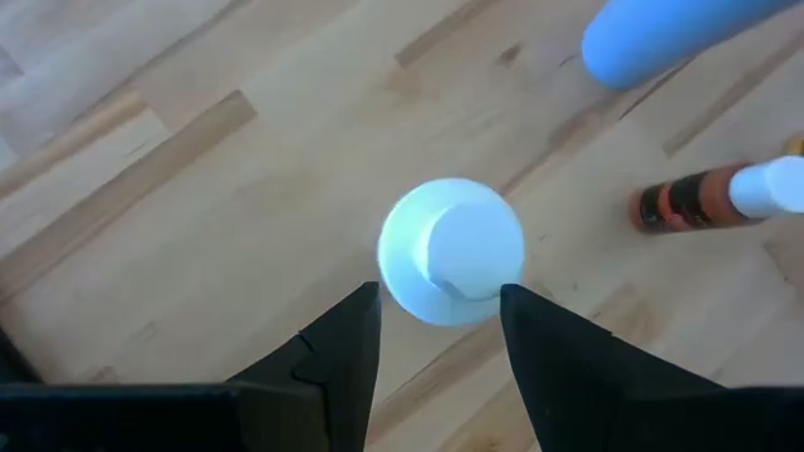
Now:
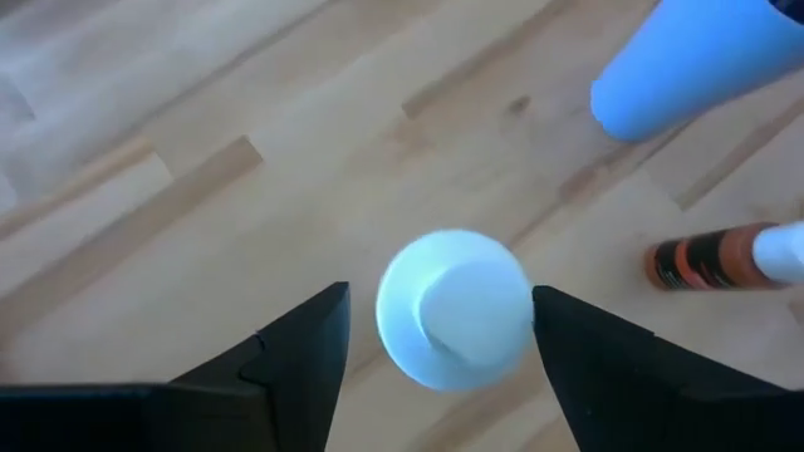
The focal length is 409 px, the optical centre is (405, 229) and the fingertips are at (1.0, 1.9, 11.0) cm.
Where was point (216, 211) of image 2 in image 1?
[214, 165]
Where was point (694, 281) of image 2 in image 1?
[675, 223]
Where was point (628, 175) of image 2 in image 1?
[617, 122]
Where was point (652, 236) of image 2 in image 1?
[638, 182]
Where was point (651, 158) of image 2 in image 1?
[640, 105]
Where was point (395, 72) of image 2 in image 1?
[387, 20]
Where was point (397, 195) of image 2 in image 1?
[392, 145]
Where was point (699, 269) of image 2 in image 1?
[680, 210]
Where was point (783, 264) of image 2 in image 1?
[758, 201]
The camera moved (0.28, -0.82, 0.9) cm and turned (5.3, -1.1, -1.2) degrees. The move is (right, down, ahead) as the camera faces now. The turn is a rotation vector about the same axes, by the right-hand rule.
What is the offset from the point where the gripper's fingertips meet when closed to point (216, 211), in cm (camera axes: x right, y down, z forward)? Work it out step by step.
Match in image 1: (214, 165)
Lens distortion: small, but the parallax is too slight for a reliable depth
Estimated depth ≈ 25.5 cm
Right of the camera = (x - centre x) * depth / focal length = (216 - 405) * 25.5 / 409 = -11.8 cm
Down from the camera = (y - centre y) * depth / focal length = (211 - 229) * 25.5 / 409 = -1.1 cm
From the fingertips = (right, down, depth) - fingertips = (-11.8, -1.1, 25.5) - (1.0, 1.9, 11.0) = (-12.8, -3.0, 14.5) cm
Would the fingertips close on that exact spot? no
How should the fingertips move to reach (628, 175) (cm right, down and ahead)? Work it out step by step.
Match in image 1: (617, 122)
Lens distortion: small
Corrected for the turn = (617, 122) rotated by (-5.3, 1.1, 1.2) degrees = (625, 165)
Shift in y = 165 - 175 = -10 px
Pixels from centre = 165 - 229 = -64 px
Depth = (focal length * move down - pixels from centre * move ahead) / shift = (409 * (-0.82) - (-64) * 0.9) / (-10) = (-335.38 - (-57.6)) / (-10) = -277.78 / (-10) = 27.8 cm
Right of the camera ≈ 15.4 cm
Down from the camera ≈ -3.7 cm
From the fingertips = (right, down, depth) - fingertips = (15.4, -3.7, 27.8) - (1.0, 1.9, 11.0) = (14.4, -5.6, 16.8) cm
Would the fingertips close on that exact spot? no
